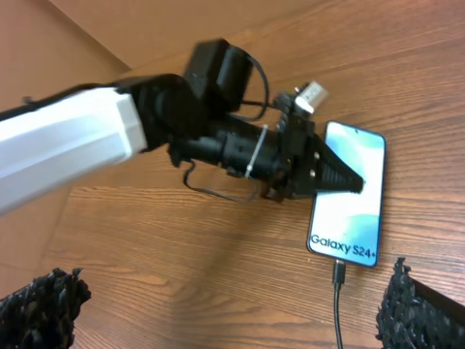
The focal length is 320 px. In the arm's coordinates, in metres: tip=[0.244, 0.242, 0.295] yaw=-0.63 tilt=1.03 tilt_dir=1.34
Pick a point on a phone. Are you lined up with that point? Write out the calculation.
Phone: at (346, 217)
Where the gripper would land if lowered straight down: (400, 323)
Offset right in the picture: about -0.026 m
Offset up in the picture: about 0.107 m
Picture right, in the arm's axes = (cos(yaw), sin(yaw)) = (cos(-0.63), sin(-0.63)) = (0.808, -0.589)
Picture up, in the arm's axes = (-sin(yaw), cos(yaw)) = (0.589, 0.808)
Move = offset right * picture right + offset up * picture up = -0.026 * (0.808, -0.589) + 0.107 * (0.589, 0.808) = (0.042, 0.102) m
Goal = tip + move = (0.244, 0.242) + (0.042, 0.102) = (0.286, 0.344) m
Length of the move = sqrt(0.042^2 + 0.102^2) = 0.110 m
Lined up (within 0.02 m)? 0.110 >= 0.02, so no
